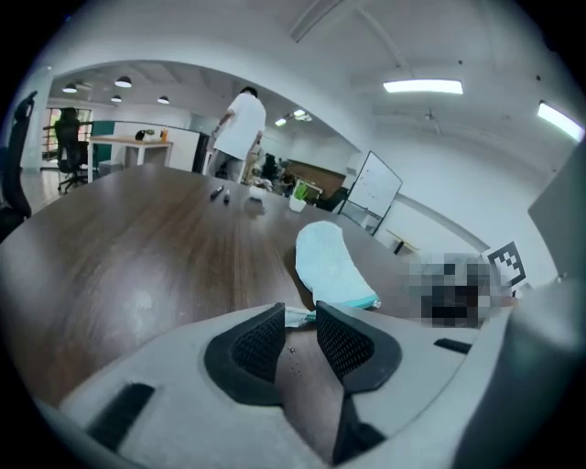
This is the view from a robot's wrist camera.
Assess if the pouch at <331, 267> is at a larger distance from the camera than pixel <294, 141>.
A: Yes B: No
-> B: No
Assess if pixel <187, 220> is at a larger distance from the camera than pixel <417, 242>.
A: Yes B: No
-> B: No
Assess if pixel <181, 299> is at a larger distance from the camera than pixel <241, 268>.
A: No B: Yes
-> A: No
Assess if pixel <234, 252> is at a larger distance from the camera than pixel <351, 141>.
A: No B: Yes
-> A: No
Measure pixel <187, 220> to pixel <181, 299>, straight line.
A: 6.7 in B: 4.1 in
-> A: 6.7 in
